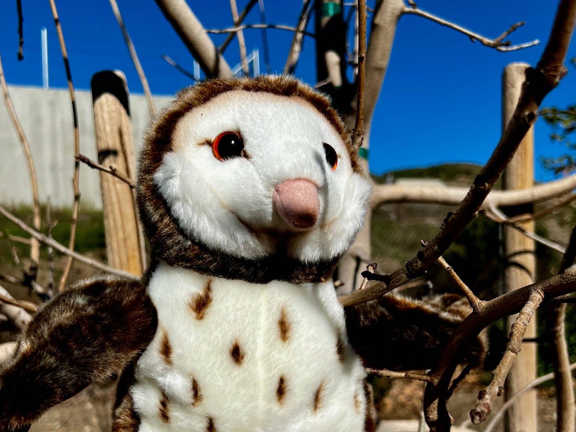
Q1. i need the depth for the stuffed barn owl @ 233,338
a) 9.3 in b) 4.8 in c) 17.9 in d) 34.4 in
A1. c

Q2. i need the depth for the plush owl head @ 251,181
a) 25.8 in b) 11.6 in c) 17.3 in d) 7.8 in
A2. c

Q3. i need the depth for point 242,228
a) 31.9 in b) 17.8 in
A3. b

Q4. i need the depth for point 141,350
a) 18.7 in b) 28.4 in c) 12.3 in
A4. a

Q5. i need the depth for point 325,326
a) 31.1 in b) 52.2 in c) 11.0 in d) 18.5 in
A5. d

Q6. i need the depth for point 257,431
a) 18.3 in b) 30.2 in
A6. a

